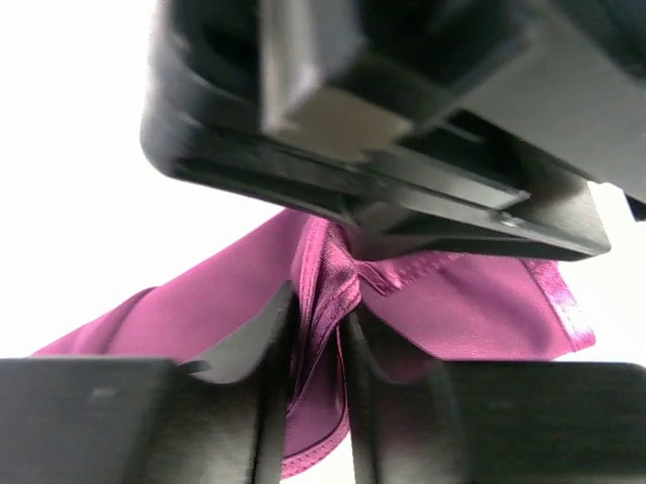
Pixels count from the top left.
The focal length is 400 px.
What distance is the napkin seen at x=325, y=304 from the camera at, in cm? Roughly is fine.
Around 13 cm.
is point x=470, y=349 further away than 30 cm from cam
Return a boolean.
False
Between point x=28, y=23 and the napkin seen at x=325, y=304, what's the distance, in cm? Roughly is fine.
Around 17 cm.
